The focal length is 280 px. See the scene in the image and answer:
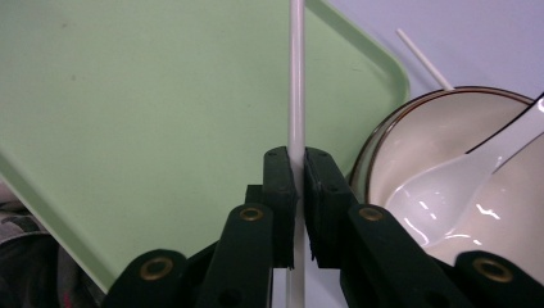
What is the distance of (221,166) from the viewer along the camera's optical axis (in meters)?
0.210

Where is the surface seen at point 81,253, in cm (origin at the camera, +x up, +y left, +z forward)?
(-7.2, 13.7, 19.9)

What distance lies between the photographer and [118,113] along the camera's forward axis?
0.720ft

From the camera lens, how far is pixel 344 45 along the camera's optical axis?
0.738 feet

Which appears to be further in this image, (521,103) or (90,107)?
(90,107)

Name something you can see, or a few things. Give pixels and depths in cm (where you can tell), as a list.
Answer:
- light green tray (128,96): 22.2 cm
- white bowl (411,148): 16.7 cm
- white spoon (462,179): 16.3 cm
- thin white chopstick (295,77)

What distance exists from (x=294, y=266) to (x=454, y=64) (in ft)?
0.743

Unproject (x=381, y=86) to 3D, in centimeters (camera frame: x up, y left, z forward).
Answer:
(5.2, -8.6, 21.8)

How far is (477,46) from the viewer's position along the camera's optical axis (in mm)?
226

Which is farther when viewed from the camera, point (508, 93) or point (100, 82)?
point (100, 82)

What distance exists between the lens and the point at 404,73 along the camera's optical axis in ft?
0.694

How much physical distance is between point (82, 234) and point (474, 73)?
0.326 metres

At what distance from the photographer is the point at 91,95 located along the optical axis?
0.222 metres

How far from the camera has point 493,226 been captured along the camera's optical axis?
6.80 inches

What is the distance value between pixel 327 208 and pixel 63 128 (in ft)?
0.763

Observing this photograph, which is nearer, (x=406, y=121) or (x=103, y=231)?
(x=406, y=121)

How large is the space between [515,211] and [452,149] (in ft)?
0.173

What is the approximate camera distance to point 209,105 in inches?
8.62
